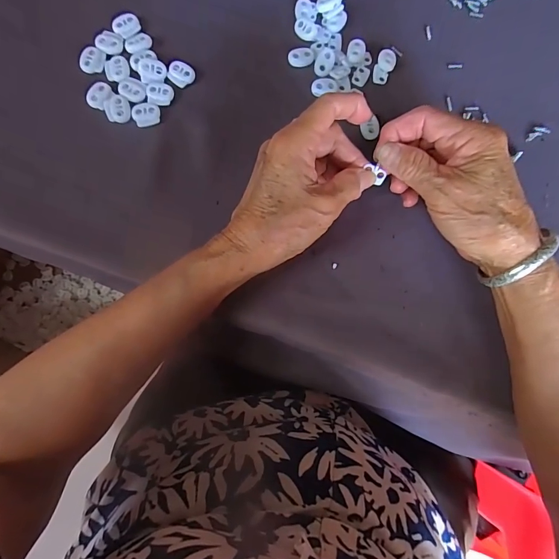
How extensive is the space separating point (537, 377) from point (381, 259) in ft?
0.439

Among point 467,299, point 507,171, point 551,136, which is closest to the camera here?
point 507,171

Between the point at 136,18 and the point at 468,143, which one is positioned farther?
the point at 136,18

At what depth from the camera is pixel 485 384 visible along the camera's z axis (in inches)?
11.46

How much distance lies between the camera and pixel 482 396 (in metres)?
0.293

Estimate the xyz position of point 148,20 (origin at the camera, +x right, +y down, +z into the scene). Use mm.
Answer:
(-114, -226, 325)

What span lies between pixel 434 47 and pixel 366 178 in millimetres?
166

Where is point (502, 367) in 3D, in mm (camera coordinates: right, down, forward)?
(171, 67, 286)

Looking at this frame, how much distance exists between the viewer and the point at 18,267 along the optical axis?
80.4 cm

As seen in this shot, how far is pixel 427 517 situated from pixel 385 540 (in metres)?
0.063

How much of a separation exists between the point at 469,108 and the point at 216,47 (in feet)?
0.743

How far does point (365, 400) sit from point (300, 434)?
7.6 centimetres

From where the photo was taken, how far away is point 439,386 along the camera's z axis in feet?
0.978

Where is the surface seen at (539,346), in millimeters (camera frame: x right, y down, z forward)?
(174, 45, 250)

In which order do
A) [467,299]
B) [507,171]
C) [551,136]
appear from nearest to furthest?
[507,171], [467,299], [551,136]

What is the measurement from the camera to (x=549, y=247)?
235 millimetres

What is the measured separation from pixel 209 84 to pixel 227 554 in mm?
331

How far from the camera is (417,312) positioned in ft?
0.977

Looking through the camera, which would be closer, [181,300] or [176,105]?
[181,300]

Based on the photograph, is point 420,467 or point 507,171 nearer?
point 507,171

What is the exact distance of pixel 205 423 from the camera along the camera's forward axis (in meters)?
0.320

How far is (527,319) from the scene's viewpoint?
251 mm

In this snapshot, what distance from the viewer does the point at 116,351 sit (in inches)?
9.32
